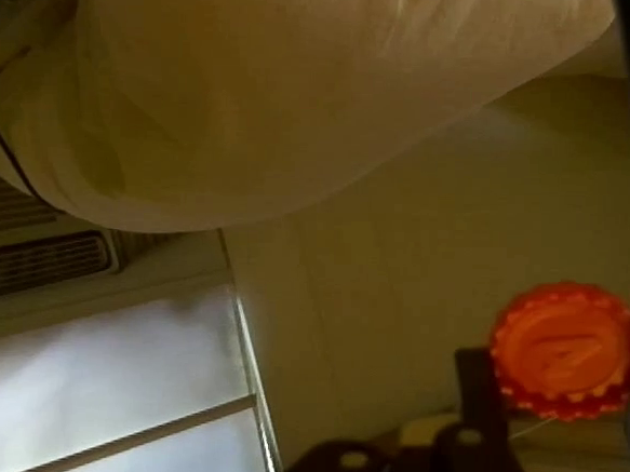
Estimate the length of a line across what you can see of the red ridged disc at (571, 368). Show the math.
Real size ~ 2.6 cm
Endpoints: (571, 282), (571, 420)
Size in pixels = 420 - 282 = 138 px
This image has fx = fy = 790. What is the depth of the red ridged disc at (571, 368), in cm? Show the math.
Depth = focal length * real size / size in pixels = 790 * 2.6 / 138 = 14.9 cm
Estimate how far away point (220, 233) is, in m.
1.326
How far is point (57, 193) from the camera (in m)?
0.688
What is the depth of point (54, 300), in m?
1.170
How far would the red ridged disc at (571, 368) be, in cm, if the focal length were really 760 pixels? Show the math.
Depth = focal length * real size / size in pixels = 760 * 2.6 / 138 = 14.3 cm
